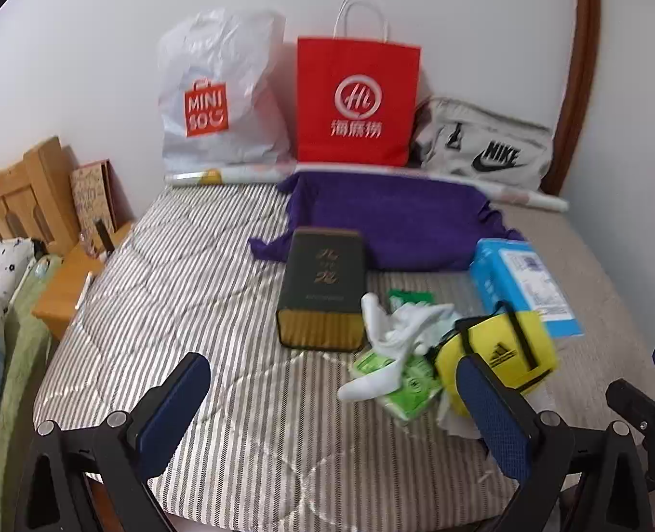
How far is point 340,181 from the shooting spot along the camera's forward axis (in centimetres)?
49.8

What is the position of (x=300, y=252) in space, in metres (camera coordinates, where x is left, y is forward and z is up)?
(0.027, 0.297, 0.014)

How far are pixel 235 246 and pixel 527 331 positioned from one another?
36.3 centimetres

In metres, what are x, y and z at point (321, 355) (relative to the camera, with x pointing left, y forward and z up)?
(0.006, 0.281, -0.087)

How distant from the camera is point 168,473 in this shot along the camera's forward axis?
178 millimetres

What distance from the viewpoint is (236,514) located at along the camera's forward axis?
0.162m

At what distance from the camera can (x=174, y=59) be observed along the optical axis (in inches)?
15.38

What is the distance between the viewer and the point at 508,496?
0.541 ft

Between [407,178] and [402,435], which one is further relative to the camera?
[407,178]

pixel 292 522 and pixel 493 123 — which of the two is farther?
pixel 493 123

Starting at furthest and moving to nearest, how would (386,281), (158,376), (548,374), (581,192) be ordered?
(581,192) → (386,281) → (158,376) → (548,374)

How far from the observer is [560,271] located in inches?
15.51

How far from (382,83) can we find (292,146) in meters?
0.228

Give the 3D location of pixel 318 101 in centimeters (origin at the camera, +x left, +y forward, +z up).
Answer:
(1.8, 49.3, 30.8)

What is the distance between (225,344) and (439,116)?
565mm

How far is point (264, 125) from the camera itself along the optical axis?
0.486m

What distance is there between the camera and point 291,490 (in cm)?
18.3

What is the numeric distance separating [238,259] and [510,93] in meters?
0.744

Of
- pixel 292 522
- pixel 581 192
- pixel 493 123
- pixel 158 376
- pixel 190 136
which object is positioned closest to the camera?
pixel 292 522

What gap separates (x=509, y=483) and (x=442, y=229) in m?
0.368

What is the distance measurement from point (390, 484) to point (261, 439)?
113mm

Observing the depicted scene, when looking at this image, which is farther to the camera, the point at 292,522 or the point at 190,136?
the point at 190,136

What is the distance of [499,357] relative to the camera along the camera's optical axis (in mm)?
205
